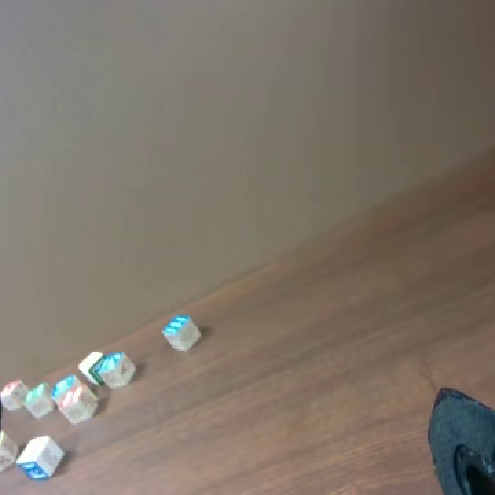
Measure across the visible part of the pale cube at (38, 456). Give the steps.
True size ≈ 3.9 cm
Opposite edges: (27, 445), (53, 471)
Apparent size = sqrt((53 - 27)^2 + (471 - 445)^2) = 37 px
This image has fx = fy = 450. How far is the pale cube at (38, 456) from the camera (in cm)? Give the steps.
Depth = focal length * true size / apparent size = 450 * 3.9 / 37 = 47.4 cm
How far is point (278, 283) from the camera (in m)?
0.572
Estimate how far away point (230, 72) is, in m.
0.549
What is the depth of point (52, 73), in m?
0.548
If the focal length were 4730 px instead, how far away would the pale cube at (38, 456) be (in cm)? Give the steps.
Depth = focal length * true size / apparent size = 4730 * 3.9 / 37 = 498.6 cm
